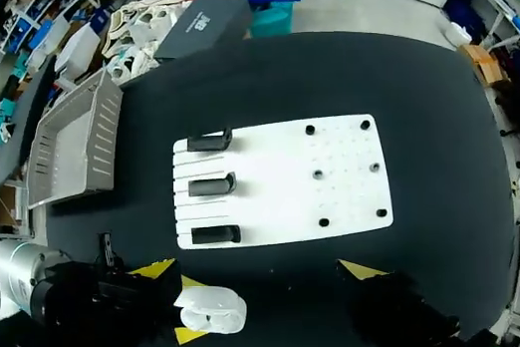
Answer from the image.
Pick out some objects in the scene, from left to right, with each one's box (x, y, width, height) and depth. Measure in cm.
white perforated board: [173, 115, 220, 134], 26.2 cm
teal bin: [250, 2, 43, 36], 84.4 cm

